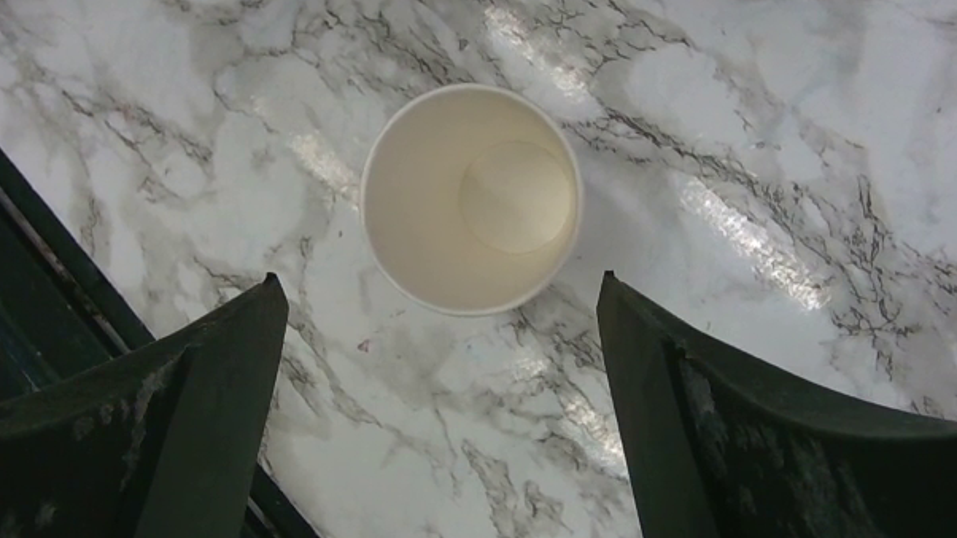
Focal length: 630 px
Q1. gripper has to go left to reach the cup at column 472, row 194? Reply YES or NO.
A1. NO

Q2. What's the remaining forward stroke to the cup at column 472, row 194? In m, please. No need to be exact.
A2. approximately 0.15 meters

